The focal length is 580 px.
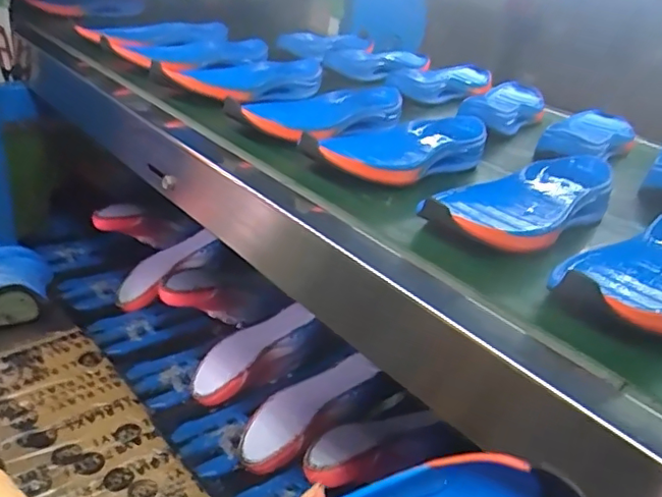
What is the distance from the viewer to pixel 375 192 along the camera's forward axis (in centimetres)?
57.5

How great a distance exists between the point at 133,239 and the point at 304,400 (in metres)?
0.53

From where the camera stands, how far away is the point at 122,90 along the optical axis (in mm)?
770

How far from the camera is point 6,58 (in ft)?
3.11

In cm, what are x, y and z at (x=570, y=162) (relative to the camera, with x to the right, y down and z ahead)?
(25.9, -9.3, 62.4)

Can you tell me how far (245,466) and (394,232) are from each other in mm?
432

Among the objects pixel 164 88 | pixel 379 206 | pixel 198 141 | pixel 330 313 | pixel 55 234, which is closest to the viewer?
pixel 330 313

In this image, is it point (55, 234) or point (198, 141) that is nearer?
point (198, 141)

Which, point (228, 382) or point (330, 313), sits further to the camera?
point (228, 382)

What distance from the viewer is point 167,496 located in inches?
26.23

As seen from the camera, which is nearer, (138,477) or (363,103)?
(138,477)

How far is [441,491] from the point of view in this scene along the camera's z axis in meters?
0.25

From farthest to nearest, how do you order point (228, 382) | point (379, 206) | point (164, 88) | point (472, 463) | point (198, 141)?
1. point (228, 382)
2. point (164, 88)
3. point (198, 141)
4. point (379, 206)
5. point (472, 463)

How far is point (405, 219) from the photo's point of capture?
1.726 ft

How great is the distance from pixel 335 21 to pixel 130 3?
0.46 meters

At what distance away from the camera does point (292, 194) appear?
548 mm

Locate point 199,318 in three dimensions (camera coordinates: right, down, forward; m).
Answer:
(-0.227, 0.120, 0.993)

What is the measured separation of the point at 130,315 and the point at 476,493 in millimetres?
851

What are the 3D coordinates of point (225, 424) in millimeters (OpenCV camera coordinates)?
(-148, 247, 811)

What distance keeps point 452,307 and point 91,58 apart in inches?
28.37

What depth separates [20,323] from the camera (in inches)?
34.66

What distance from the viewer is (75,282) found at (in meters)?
1.04

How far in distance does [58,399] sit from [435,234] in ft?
1.88
